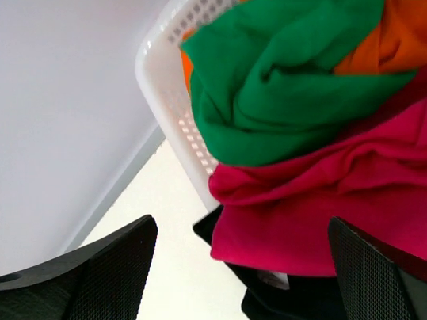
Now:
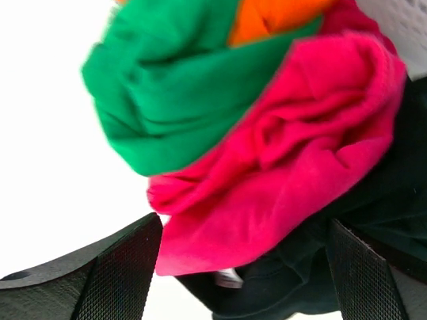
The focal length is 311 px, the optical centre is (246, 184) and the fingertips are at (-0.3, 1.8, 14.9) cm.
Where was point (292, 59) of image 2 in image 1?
[412, 107]
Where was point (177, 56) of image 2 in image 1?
[296, 67]
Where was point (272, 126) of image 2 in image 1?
[362, 156]
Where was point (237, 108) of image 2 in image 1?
[319, 127]
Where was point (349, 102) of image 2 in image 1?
out of view
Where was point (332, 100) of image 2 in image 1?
out of view
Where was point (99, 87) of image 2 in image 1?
[211, 72]
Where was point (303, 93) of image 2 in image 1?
[409, 138]
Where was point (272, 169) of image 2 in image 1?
[348, 195]
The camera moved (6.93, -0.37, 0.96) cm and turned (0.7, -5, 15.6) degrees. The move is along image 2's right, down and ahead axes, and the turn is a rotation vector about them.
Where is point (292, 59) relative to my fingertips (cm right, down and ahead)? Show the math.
In image 1: (412, 107)
Lens distortion: small
With the camera's turn undone = (412, 107) rotated by (-0.7, 5, -15.6) degrees = (419, 60)
Shift in x = 419 - 292 = 127 px
Pixels from centre = 419 - 246 = 173 px
Depth = (focal length × move right - pixels from centre × move ahead) / shift = (311 × 6.93 - 173 × 0.96) / 127 = (2155.23 - 166.08) / 127 = 1989.15 / 127 = 15.7 cm
Right of the camera = (x - centre x) × depth / focal length = (292 - 246) × 15.7 / 311 = 2.3 cm
Down from the camera = (y - centre y) × depth / focal length = (59 - 184) × 15.7 / 311 = -6.3 cm
Offset = (right, down, depth) - fingertips = (2.3, -6.3, 15.7) - (-0.3, 1.8, 14.9) = (2.6, -8.1, 0.8) cm
Would the fingertips close on that exact spot? no
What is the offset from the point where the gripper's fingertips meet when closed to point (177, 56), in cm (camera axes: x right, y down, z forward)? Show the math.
In image 1: (296, 67)
Lens distortion: small
With the camera's turn undone = (296, 67) rotated by (-0.7, 5, -15.6) degrees = (290, 57)
Shift in x = 290 - 177 = 113 px
Pixels from centre = 290 - 246 = 44 px
Depth = (focal length × move right - pixels from centre × move ahead) / shift = (311 × 6.93 - 44 × 0.96) / 113 = (2155.23 - 42.24) / 113 = 2112.99 / 113 = 18.7 cm
Right of the camera = (x - centre x) × depth / focal length = (177 - 246) × 18.7 / 311 = -4.1 cm
Down from the camera = (y - centre y) × depth / focal length = (56 - 184) × 18.7 / 311 = -7.7 cm
Offset = (right, down, depth) - fingertips = (-4.1, -7.7, 18.7) - (-0.3, 1.8, 14.9) = (-3.8, -9.5, 3.8) cm
Would the fingertips close on that exact spot? no
